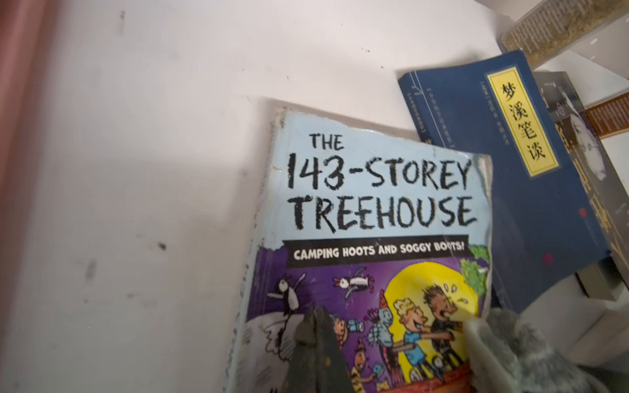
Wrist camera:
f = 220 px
### Which direction, right or left, do you sweep the dark blue book to get it farther from the gripper, as the camera sees it?
Options: left | right
right

### To push the dark blue book away from the gripper, which side of it should your hand go on, left or right, as seen from the camera?
Options: right | left
left

